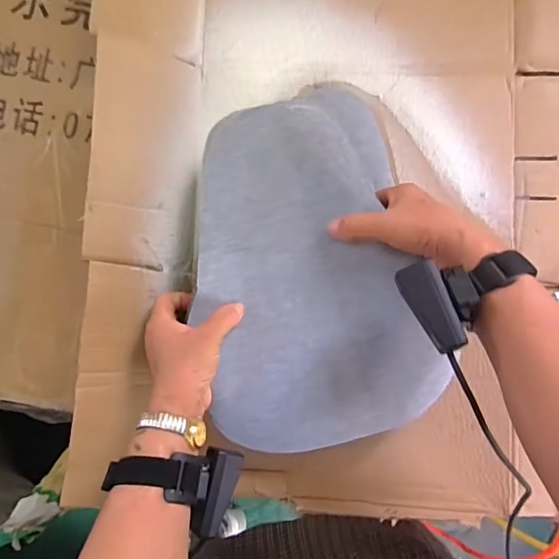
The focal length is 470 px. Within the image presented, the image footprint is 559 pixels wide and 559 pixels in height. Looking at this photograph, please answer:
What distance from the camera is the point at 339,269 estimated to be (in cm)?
44.7

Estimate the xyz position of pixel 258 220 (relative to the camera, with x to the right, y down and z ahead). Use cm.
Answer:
(-2.1, -5.8, 46.0)

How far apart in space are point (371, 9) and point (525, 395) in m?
0.46

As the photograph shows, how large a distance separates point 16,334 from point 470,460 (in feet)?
1.69

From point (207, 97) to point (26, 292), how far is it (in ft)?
0.99

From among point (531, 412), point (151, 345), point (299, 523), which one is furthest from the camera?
point (299, 523)

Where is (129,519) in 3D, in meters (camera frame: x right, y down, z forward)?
(-0.105, 0.168, 0.335)

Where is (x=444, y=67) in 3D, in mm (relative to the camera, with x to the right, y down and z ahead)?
(190, -244, 536)

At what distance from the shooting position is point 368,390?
0.44 meters

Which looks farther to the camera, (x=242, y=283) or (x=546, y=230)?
(x=546, y=230)

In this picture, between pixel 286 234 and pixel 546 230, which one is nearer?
pixel 286 234

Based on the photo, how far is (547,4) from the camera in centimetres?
52.8

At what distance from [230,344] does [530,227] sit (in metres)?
0.35

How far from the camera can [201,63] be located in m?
0.54

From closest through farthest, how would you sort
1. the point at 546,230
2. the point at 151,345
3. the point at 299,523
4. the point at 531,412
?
the point at 531,412, the point at 151,345, the point at 546,230, the point at 299,523

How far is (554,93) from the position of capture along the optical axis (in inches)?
20.47

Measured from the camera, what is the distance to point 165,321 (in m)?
0.43

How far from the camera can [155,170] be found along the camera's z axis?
0.50m

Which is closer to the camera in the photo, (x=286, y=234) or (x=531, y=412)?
(x=531, y=412)

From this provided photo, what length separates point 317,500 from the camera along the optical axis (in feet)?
1.68

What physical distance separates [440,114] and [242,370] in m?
0.36

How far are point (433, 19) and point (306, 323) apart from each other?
0.39 metres

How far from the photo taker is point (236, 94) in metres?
0.54
